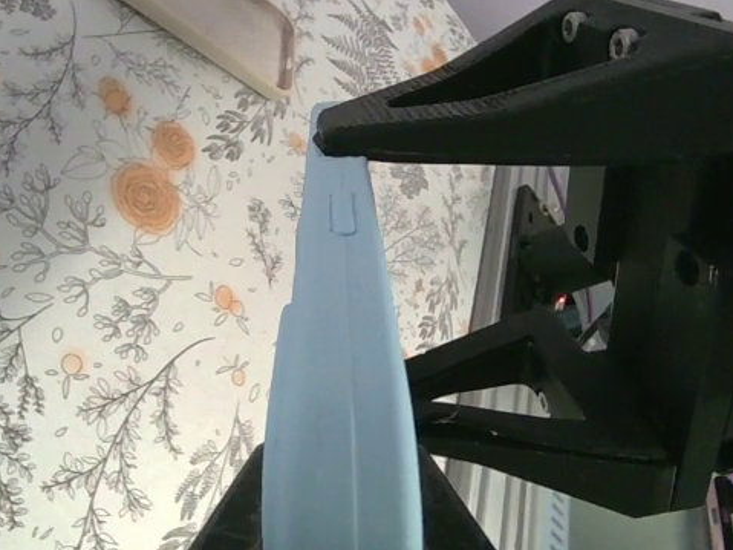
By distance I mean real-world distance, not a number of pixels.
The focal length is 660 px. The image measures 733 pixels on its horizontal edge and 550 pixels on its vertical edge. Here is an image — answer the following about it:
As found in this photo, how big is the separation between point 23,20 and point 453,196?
1.240ft

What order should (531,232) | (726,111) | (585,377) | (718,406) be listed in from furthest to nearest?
1. (531,232)
2. (585,377)
3. (718,406)
4. (726,111)

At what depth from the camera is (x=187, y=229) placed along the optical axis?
0.342 meters

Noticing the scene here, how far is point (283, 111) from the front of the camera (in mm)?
437

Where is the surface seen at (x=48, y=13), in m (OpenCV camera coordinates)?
(-0.159, -0.131, 0.315)

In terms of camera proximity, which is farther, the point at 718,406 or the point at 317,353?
the point at 718,406

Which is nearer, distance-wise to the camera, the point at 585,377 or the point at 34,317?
the point at 585,377

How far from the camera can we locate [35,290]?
26.9 cm

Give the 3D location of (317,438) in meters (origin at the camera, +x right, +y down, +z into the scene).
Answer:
(-0.005, 0.016, 0.066)

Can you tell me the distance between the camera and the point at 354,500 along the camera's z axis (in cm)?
6.4

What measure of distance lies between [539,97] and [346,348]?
0.073 m

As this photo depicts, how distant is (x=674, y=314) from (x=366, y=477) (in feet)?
0.388

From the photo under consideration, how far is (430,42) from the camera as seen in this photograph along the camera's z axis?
2.160 feet

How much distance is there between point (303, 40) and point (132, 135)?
197mm

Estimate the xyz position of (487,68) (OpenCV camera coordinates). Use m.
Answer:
(0.028, -0.048, 0.152)

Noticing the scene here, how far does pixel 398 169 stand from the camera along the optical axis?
528mm

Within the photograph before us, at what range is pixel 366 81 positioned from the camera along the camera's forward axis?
0.536 meters

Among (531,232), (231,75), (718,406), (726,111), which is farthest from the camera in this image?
(531,232)

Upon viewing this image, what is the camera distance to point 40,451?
25.2cm

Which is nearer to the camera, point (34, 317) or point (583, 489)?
point (583, 489)

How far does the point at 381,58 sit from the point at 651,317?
0.449 metres

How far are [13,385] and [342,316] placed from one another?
0.735 ft

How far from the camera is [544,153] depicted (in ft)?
0.414
